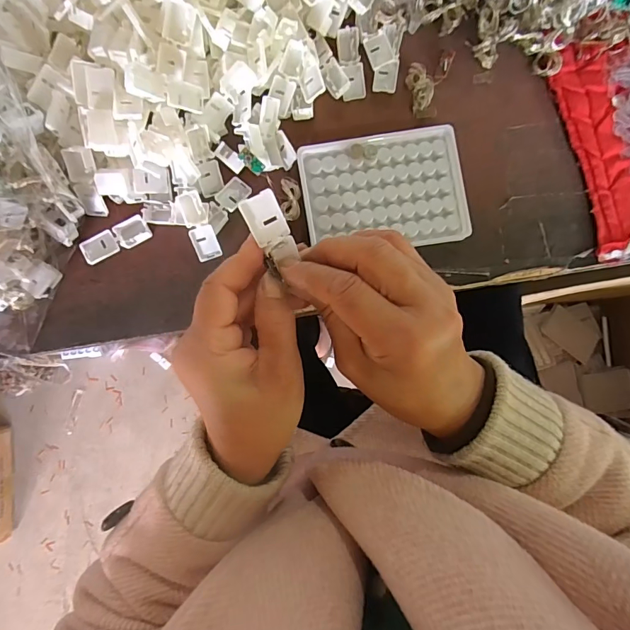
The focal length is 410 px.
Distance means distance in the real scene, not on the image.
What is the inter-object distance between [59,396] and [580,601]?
1122mm

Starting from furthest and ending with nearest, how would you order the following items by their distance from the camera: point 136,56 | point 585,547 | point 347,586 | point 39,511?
point 39,511 > point 136,56 > point 347,586 > point 585,547

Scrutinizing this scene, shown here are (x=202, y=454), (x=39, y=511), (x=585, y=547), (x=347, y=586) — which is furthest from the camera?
(x=39, y=511)

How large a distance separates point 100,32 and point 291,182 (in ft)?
0.557

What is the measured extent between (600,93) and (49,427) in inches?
48.52

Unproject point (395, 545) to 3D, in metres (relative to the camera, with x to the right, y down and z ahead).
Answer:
(0.038, 0.111, 0.198)

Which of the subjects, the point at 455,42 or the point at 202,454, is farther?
the point at 455,42

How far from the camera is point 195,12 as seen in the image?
0.295m

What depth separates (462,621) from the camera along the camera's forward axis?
0.161 metres

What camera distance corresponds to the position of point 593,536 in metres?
0.194

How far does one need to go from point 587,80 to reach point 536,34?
6.1cm

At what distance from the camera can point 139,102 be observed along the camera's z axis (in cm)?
29.1

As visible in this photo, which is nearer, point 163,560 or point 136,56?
point 163,560

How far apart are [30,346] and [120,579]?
200 mm

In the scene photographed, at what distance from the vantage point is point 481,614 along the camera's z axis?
0.528 ft

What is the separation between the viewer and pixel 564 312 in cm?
100.2

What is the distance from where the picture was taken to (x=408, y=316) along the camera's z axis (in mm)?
198

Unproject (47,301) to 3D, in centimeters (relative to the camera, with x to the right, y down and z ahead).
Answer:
(-22.5, -1.1, 33.8)

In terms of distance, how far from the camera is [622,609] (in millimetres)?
171

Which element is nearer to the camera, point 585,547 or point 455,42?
point 585,547

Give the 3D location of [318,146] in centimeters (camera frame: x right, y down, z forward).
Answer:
(0.2, -13.8, 34.3)

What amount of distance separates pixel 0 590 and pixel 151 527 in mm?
1145

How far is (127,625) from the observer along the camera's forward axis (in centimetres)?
25.7
